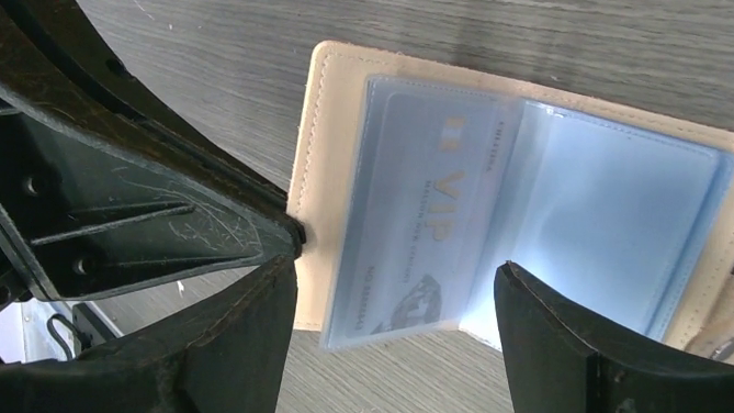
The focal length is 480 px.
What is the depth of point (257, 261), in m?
0.157
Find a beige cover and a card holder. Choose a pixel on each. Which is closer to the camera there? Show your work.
Beige cover: pixel (345, 64), depth: about 13.3 cm
Card holder: pixel (471, 169), depth: about 16.7 cm
Depths: 13.3 < 16.7
Closer: beige cover
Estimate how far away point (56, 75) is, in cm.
13.3
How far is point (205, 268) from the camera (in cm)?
15.6
